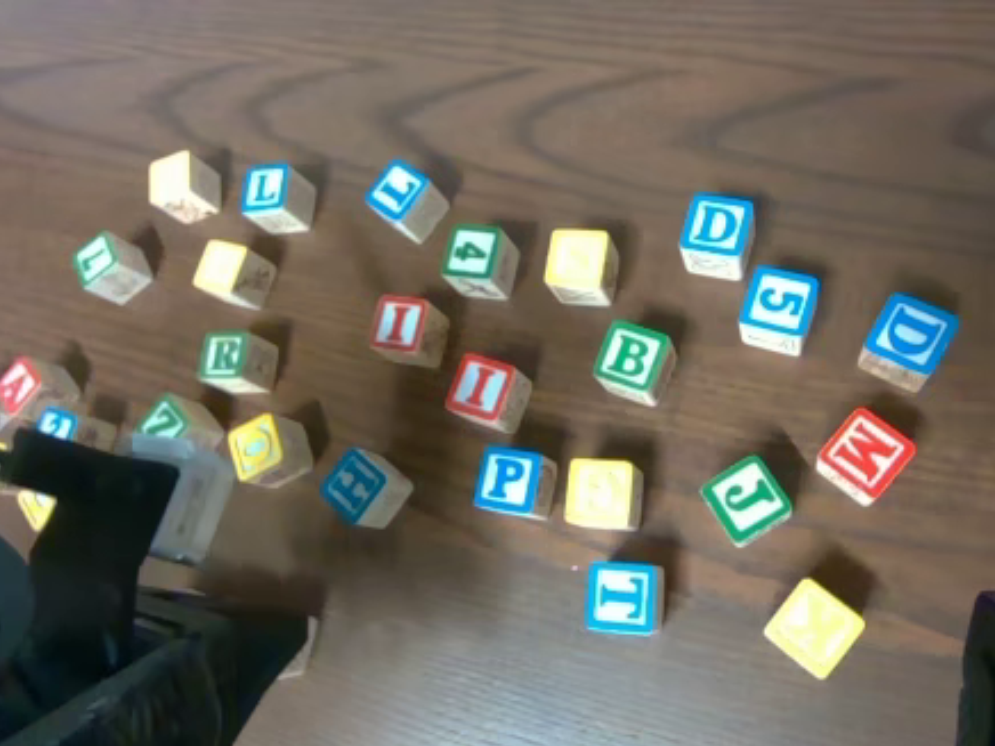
Query: Check whether the yellow cube at column 815, row 628 sits less than 6 inches away from the jaw tips.
Result: No.
Query: does the tool need to go right to center on the block at column 861, row 459
Result: Yes.
Query: How far forward of the tool tip is the block at column 861, row 459, along the tool axis?
Result: 8.1 inches.
